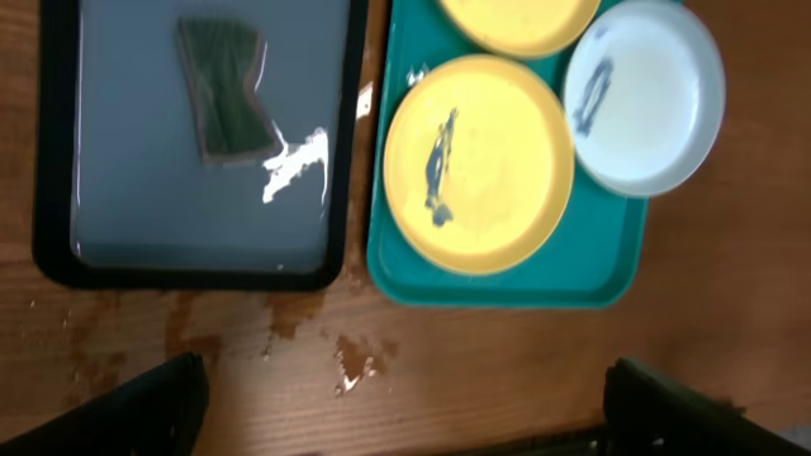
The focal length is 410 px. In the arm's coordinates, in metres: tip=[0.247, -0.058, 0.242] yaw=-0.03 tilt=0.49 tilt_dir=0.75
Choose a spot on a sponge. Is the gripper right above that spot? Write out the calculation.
Sponge: at (226, 91)
Where the gripper would land: (294, 235)
Error right in the picture ≈ -0.046 m
Error up in the picture ≈ 0.105 m
Picture right, in the arm's axes = (cos(yaw), sin(yaw)) = (cos(-0.03), sin(-0.03)) = (1.000, -0.030)
Picture up, in the arm's axes = (-sin(yaw), cos(yaw)) = (0.030, 1.000)
Move = error right × picture right + error up × picture up = -0.046 × (1.000, -0.030) + 0.105 × (0.030, 1.000) = (-0.043, 0.106) m
Goal = tip + move = (0.247, -0.058) + (-0.043, 0.106) = (0.204, 0.048) m
Length of the move = √((-0.043)² + 0.106²) = 0.114 m
Lined up (within 0.02 m)? 0.114 ≥ 0.02, so no
